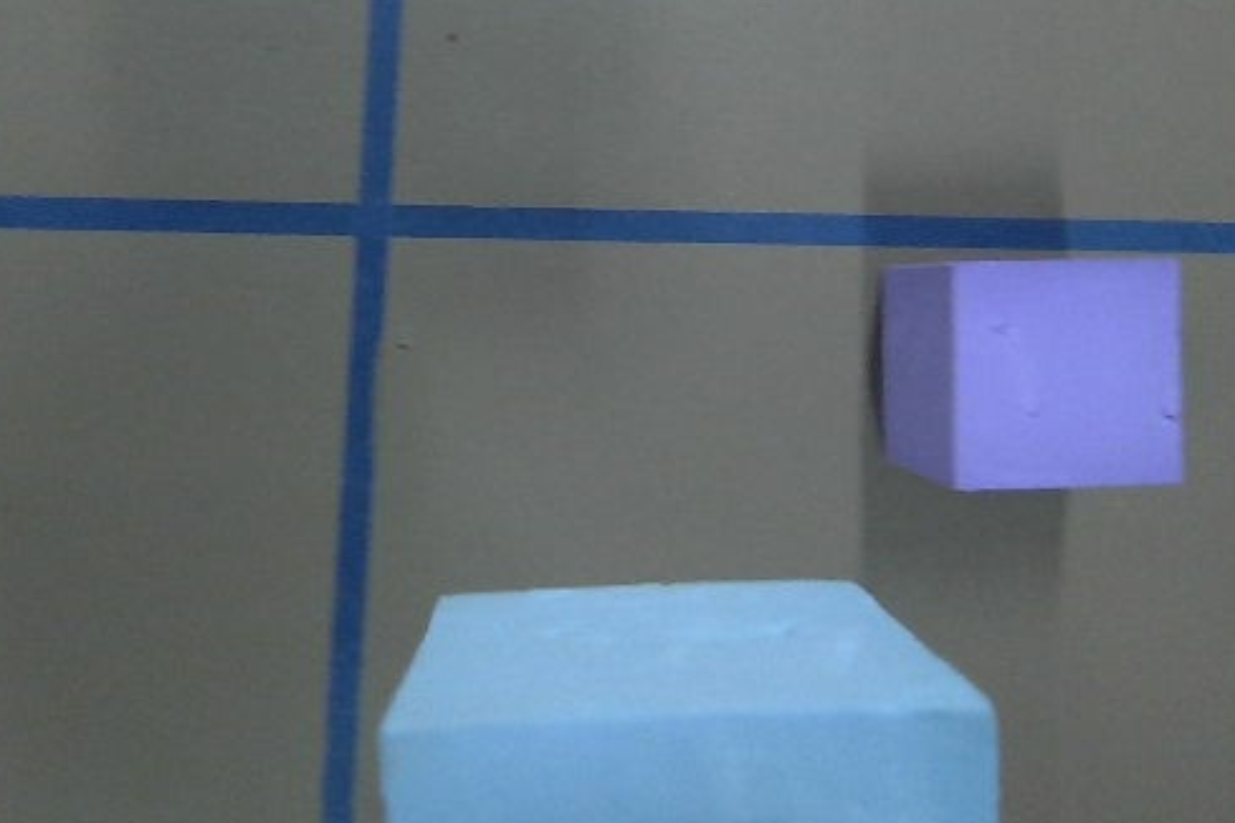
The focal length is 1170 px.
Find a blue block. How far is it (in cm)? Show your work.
Position in the image: (717, 730)
Opposite edges: (383, 731), (995, 731)
Size in pixels = 995 − 383 = 612 px
Real size ≈ 6.6 cm
Distance = focal length × real size / size in pixels = 1170 × 6.6 / 612 = 12.6 cm
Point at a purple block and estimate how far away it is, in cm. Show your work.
Position in the image: (1033, 373)
Opposite edges: (883, 377), (1179, 372)
Size in pixels = √((1179 − 883)² + (377 − 372)²) = 296 px
Real size ≈ 8.1 cm
Distance = focal length × real size / size in pixels = 1170 × 8.1 / 296 = 32.0 cm
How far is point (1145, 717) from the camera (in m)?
0.364
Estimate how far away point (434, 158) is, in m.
0.357
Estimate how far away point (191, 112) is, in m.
0.354
